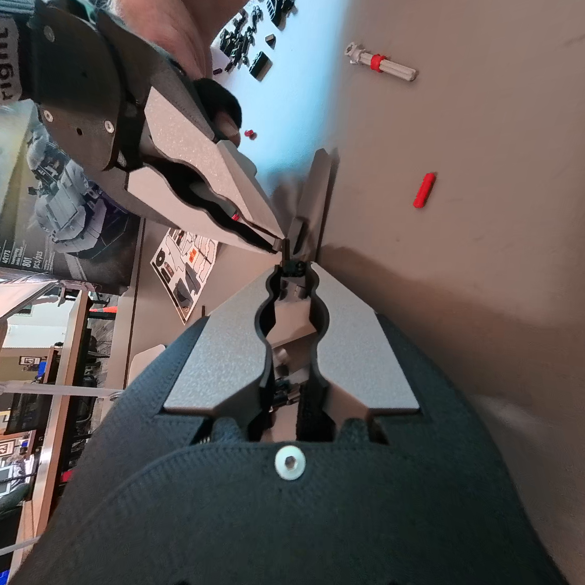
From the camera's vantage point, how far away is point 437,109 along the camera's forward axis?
0.393 ft

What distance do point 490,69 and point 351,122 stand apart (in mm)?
71

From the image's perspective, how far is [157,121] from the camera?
0.13m

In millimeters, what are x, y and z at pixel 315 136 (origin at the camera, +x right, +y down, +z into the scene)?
(17, -115, 181)

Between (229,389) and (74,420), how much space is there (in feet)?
6.92

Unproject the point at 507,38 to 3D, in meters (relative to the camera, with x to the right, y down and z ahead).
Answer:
(0.091, -0.107, 0.103)

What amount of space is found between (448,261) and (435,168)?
0.05m

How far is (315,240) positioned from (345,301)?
6.7 centimetres

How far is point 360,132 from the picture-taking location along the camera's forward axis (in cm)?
15.2

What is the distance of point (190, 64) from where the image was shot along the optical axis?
152 mm

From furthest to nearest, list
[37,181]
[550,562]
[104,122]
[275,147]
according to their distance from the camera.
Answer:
[37,181] > [275,147] > [104,122] > [550,562]

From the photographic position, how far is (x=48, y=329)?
4.52m

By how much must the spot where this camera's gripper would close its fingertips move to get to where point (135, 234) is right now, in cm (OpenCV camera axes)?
(-36.2, -11.8, 41.4)

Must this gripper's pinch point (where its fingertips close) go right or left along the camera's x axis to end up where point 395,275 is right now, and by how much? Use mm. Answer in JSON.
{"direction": "right", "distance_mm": 51}

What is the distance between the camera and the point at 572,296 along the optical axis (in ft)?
0.26

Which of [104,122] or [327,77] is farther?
[327,77]

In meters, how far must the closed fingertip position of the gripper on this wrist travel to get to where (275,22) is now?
0.27

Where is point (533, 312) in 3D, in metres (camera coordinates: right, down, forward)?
(0.083, 0.007, 0.084)

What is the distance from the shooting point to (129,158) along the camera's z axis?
0.15 m

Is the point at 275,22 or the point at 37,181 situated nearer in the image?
the point at 275,22

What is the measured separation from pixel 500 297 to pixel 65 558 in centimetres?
13.0

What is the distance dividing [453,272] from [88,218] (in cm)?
65.1

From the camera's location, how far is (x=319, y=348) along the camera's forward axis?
80 millimetres

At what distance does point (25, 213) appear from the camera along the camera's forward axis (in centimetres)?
44.1

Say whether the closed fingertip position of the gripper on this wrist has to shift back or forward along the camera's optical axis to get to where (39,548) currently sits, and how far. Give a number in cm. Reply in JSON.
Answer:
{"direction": "back", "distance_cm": 10.9}

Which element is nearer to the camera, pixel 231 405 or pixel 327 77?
pixel 231 405

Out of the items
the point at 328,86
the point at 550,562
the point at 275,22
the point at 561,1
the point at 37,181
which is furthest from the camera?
the point at 37,181
